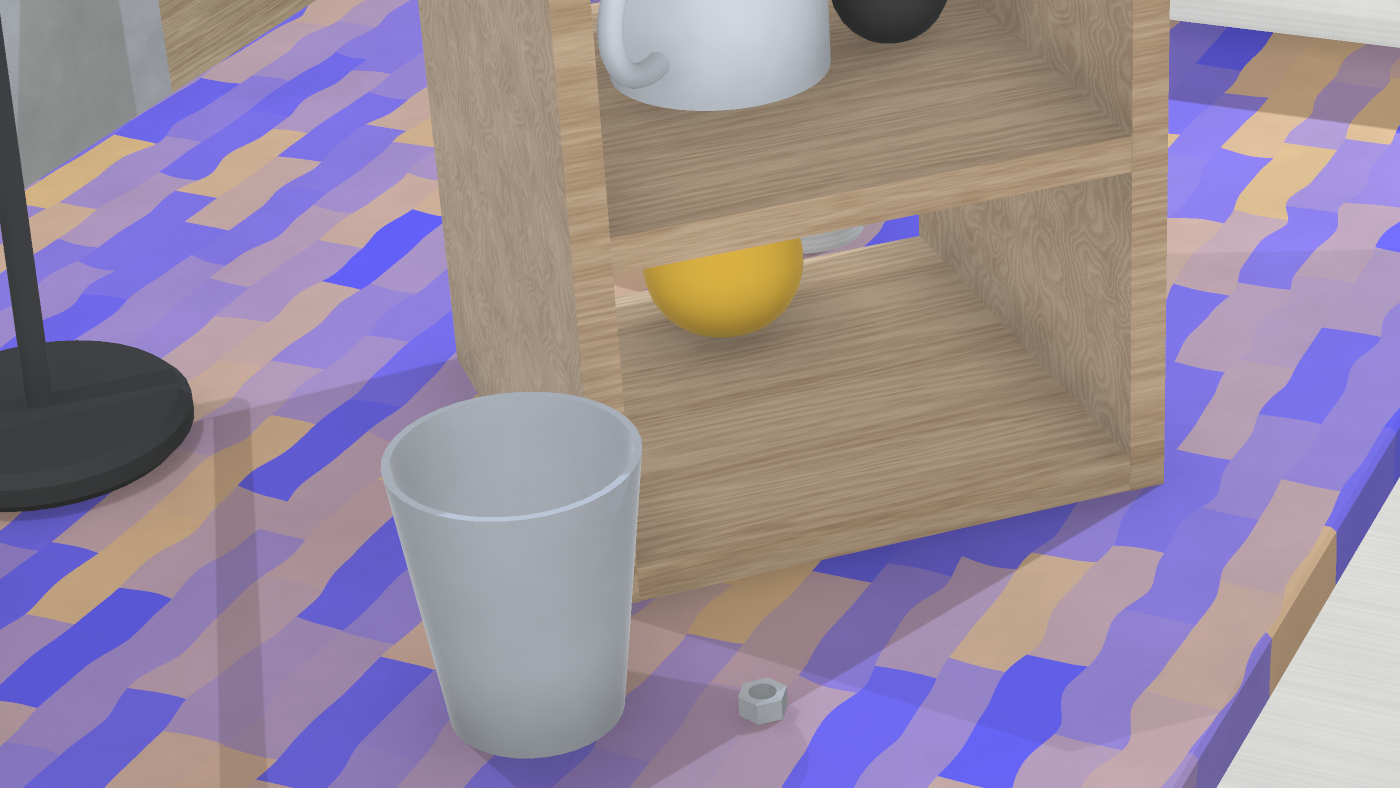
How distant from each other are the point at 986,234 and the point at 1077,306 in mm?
96

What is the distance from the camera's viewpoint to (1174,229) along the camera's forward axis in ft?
4.798

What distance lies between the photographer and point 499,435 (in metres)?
1.135

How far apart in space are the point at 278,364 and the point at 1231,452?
42.4 centimetres

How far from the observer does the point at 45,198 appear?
157.2cm

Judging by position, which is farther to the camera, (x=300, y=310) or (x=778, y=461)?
(x=300, y=310)

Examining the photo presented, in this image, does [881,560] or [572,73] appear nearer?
[572,73]

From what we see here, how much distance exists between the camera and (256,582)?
1233 mm

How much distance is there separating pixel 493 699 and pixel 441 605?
4.1 cm

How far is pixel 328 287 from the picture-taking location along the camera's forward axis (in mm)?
1462

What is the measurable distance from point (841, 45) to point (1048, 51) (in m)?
0.088

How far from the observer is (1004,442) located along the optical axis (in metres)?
1.265

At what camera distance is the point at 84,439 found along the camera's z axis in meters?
1.308

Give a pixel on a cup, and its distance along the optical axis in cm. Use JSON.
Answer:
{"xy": [523, 578], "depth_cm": 106.8}

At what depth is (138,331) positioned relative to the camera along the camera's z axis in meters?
1.434

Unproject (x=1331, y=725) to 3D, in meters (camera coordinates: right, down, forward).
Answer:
(0.374, 0.196, 1.852)

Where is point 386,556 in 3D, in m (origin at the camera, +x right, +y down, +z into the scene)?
(-0.125, 0.065, 1.245)

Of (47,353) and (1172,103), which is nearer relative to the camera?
(47,353)
